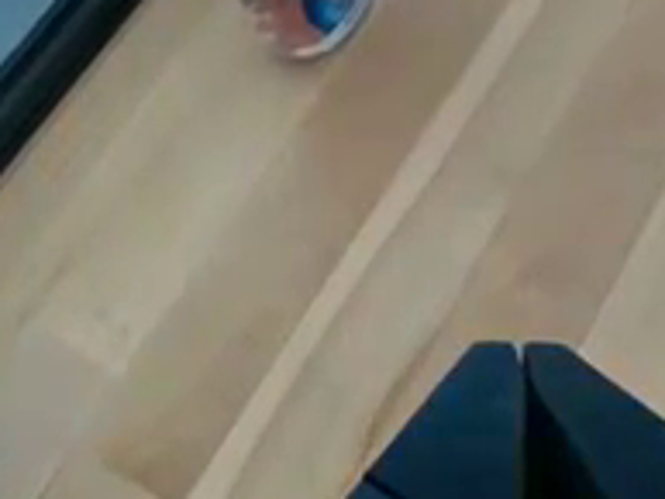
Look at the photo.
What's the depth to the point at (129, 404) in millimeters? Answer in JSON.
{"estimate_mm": 412}
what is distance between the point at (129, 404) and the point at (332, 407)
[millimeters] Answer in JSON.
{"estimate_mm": 75}
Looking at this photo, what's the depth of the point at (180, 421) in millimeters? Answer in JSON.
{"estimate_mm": 406}
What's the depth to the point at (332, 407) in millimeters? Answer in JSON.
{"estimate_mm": 397}
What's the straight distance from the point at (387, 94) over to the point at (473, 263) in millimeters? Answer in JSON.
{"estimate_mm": 86}
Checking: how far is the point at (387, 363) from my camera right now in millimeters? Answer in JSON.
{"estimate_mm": 401}
